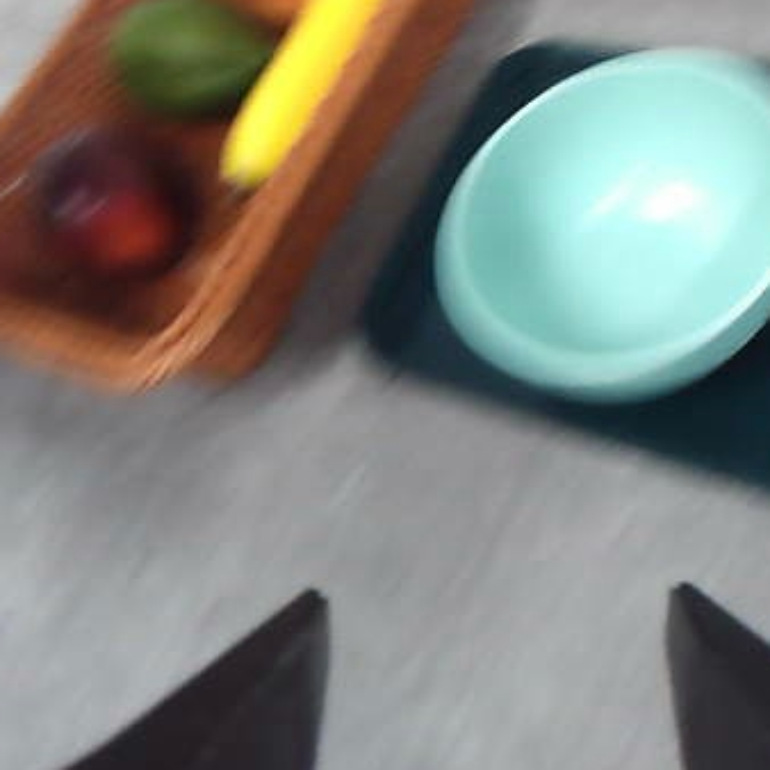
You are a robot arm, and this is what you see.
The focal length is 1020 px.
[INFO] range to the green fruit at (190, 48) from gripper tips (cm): 40.4
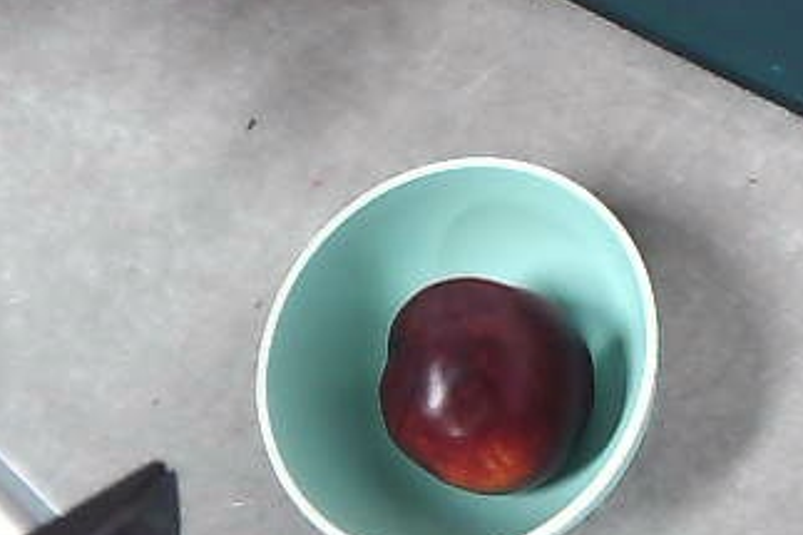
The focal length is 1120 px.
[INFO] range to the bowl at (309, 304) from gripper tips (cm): 24.5
